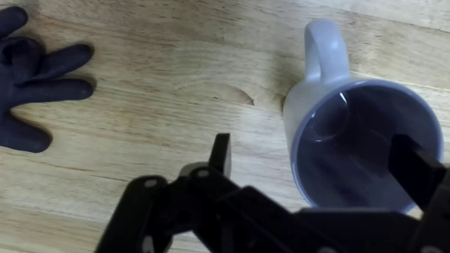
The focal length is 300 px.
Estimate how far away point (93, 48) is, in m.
0.275
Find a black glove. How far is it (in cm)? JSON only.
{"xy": [28, 67], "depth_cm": 25.6}
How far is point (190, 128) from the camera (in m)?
0.292
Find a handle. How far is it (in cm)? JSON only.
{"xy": [327, 64], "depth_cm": 17.4}
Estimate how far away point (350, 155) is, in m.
0.251
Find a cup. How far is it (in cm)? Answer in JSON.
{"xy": [346, 111], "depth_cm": 28.1}
